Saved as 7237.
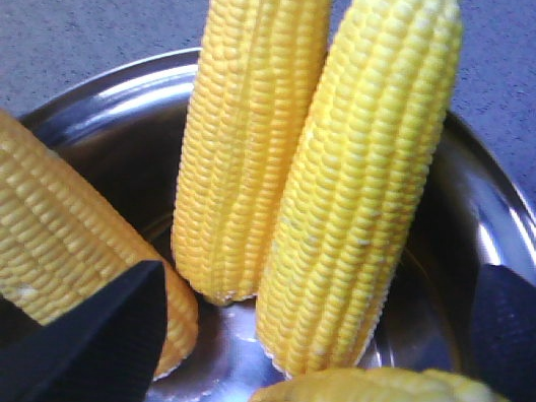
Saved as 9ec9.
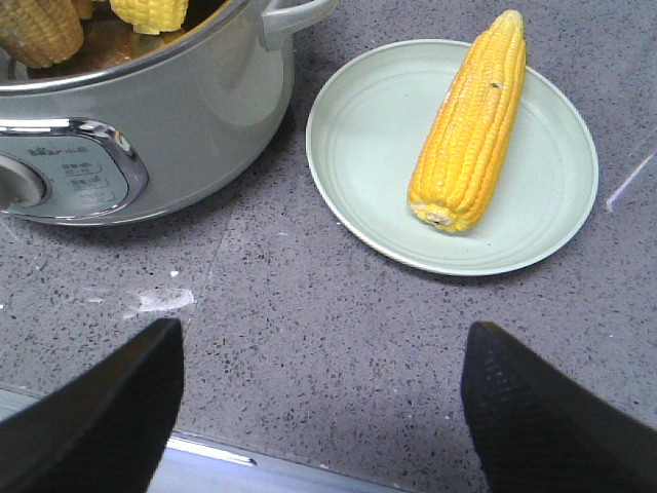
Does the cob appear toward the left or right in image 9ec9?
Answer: left
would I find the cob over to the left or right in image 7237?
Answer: right
